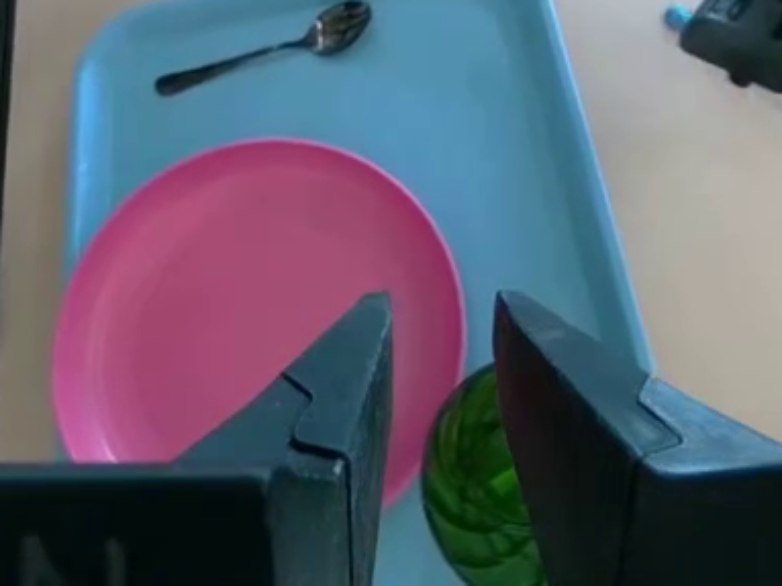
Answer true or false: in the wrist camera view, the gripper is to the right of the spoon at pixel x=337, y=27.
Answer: true
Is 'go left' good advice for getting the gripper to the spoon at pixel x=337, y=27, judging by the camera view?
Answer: yes
